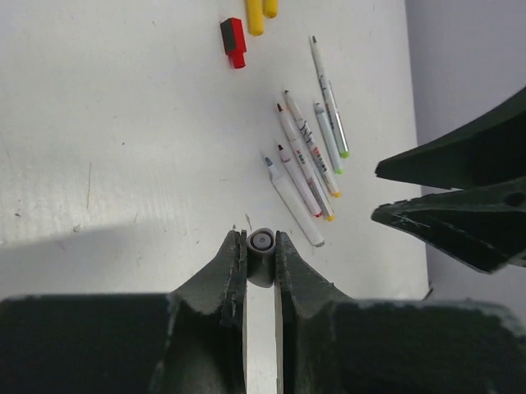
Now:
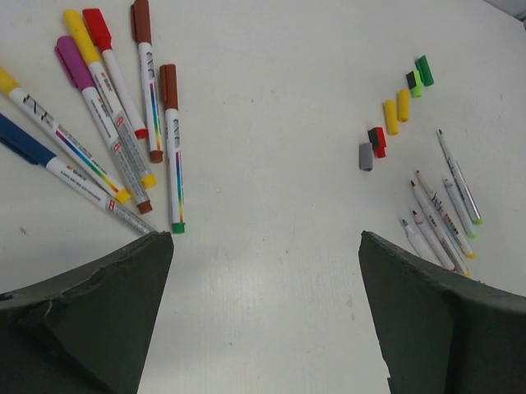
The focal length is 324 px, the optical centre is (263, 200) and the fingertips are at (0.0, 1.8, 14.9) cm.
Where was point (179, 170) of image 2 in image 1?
out of view
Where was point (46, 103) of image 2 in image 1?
out of view
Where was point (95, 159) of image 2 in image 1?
out of view
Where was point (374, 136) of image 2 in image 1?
[229, 33]
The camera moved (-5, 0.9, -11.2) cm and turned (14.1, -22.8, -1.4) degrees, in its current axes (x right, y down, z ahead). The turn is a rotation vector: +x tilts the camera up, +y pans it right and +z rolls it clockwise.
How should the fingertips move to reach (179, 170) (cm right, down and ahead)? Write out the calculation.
Same point in image 1: out of view, so can't triangulate
Depth by eye ≈ 24.8 cm
Right of the camera = (x − centre x) × depth / focal length = (179 − 263) × 24.8 / 324 = -6.4 cm
Down from the camera = (y − centre y) × depth / focal length = (170 − 200) × 24.8 / 324 = -2.3 cm
Offset = (right, down, depth) − fingertips = (-6.4, -2.3, 24.8) − (0.0, 1.8, 14.9) = (-6.4, -4.1, 9.9) cm
Would closing now pinch that exact spot? no
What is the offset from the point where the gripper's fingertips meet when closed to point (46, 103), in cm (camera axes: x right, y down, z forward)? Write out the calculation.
Same point in image 1: out of view, so can't triangulate
Depth by eye ≈ 22.4 cm
Right of the camera ≈ -15.3 cm
Down from the camera ≈ -6.8 cm
Offset = (right, down, depth) − fingertips = (-15.3, -6.8, 22.4) − (0.0, 1.8, 14.9) = (-15.3, -8.6, 7.5) cm
Would closing now pinch that exact spot? no
